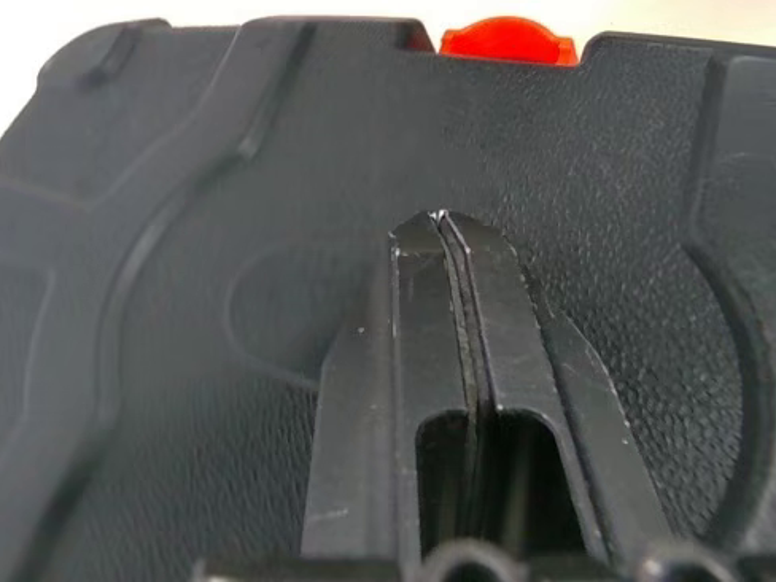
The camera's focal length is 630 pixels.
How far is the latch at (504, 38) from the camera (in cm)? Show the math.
Real size ≈ 3.2 cm
Edge pixels: (444, 33), (572, 44)
Apparent size = √((572 - 444)² + (44 - 33)²) = 128 px
Depth = focal length · real size / apparent size = 630 · 3.2 / 128 = 15.8 cm
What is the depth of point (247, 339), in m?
0.11
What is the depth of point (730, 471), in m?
0.08
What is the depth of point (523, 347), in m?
0.07
